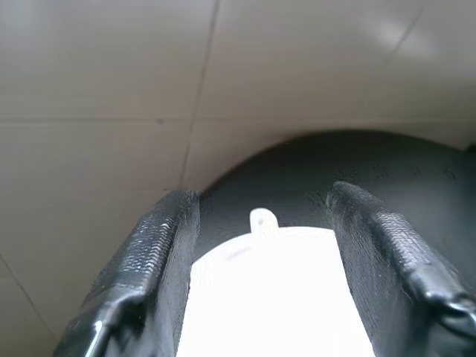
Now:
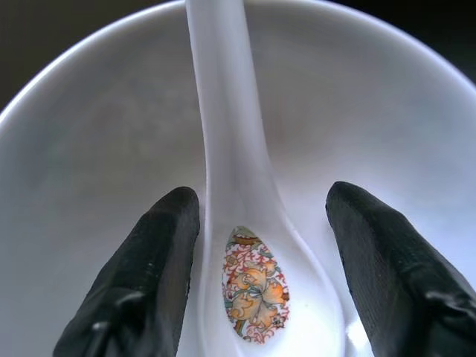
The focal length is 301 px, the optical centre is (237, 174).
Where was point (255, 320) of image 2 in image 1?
out of view
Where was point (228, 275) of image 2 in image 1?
out of view
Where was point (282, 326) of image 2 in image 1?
out of view
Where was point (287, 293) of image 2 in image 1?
out of view
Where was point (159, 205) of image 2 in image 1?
on the gripper
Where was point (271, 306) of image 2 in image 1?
out of view
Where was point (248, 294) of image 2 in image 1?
out of view
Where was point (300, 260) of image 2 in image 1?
out of view
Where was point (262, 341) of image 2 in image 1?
out of view
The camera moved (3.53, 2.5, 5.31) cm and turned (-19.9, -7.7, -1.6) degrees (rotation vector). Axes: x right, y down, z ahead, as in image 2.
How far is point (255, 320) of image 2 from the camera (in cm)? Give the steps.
In image 1: out of view, so can't triangulate
Depth by eye ≈ 10.4 cm
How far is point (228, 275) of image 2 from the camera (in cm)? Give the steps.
In image 1: out of view, so can't triangulate
Depth by eye ≈ 10.7 cm
